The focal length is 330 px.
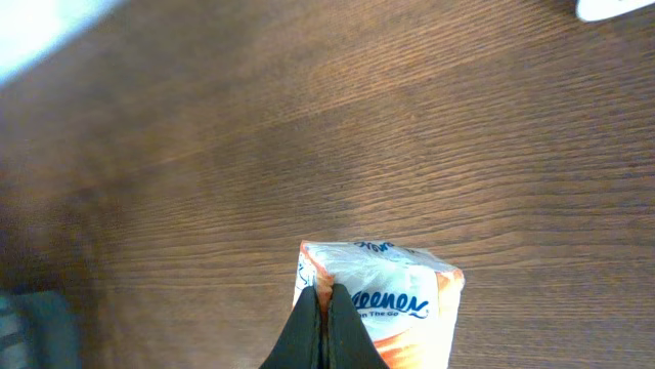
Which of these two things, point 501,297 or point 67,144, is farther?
point 67,144

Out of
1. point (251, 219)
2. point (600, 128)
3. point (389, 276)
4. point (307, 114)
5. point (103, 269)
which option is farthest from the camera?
point (103, 269)

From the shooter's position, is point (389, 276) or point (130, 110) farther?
point (130, 110)

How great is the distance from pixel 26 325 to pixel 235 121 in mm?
275

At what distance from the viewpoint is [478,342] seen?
174 mm

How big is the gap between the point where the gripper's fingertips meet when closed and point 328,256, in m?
0.01

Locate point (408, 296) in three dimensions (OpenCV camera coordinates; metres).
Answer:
(0.023, 0.032, 0.095)

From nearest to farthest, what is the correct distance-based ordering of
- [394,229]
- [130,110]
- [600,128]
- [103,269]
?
[600,128] → [394,229] → [130,110] → [103,269]

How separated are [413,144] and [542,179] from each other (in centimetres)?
6.5

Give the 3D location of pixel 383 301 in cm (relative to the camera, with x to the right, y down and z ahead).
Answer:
(1.5, 3.3, 9.4)

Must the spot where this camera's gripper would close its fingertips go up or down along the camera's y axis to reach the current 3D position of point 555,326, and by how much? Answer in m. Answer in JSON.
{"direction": "down", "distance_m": 0.035}

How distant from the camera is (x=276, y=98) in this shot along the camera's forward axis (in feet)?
0.73

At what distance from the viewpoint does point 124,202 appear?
0.958 feet

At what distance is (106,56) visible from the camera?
0.964ft

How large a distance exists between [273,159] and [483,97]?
131 mm

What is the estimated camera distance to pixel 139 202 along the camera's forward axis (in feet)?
0.93

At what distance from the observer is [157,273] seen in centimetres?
27.7

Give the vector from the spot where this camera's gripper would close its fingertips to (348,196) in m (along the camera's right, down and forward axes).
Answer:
(0.013, -0.027, 0.107)

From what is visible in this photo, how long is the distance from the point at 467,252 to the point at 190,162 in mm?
204

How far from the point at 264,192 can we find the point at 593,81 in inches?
7.46

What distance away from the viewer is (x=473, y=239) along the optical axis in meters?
0.17

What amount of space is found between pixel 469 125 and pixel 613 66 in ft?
0.21

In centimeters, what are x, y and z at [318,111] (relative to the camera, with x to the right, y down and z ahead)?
(-0.6, -4.6, 20.9)

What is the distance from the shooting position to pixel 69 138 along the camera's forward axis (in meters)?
0.32

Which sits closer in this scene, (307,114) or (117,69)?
(307,114)

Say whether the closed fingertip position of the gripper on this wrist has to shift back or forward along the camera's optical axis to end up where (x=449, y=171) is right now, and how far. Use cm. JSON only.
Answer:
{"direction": "forward", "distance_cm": 8.2}

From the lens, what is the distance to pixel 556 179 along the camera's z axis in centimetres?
15.7
